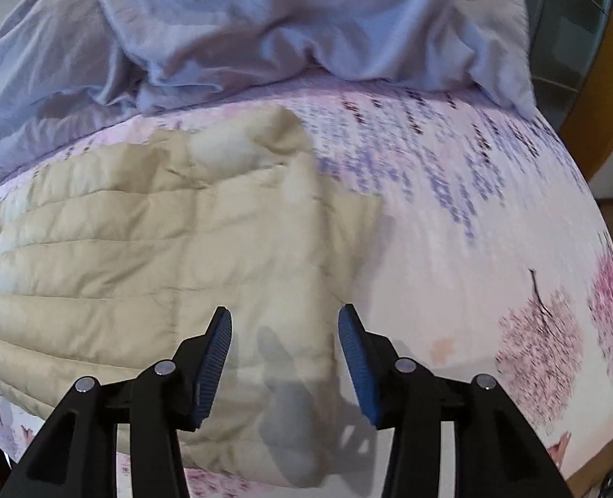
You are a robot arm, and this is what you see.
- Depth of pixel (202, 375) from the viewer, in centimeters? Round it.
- 7 centimeters
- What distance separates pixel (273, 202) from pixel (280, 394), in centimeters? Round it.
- 13 centimeters
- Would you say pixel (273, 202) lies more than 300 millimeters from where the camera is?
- no
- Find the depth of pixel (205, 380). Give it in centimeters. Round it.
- 8 centimeters
